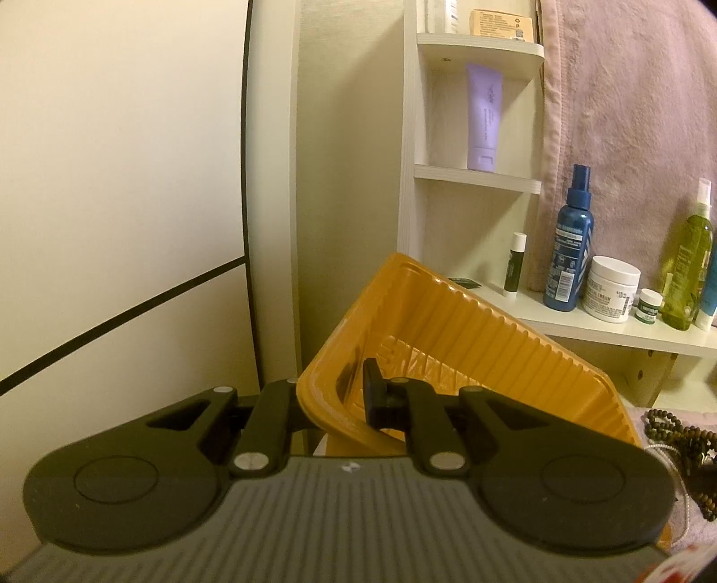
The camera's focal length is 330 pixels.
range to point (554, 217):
32 cm.
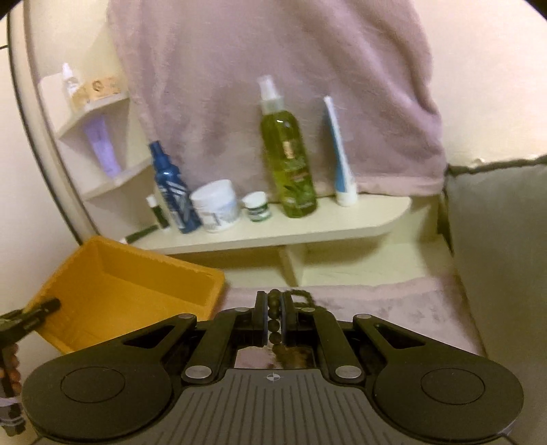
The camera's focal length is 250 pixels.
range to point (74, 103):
29 cm.
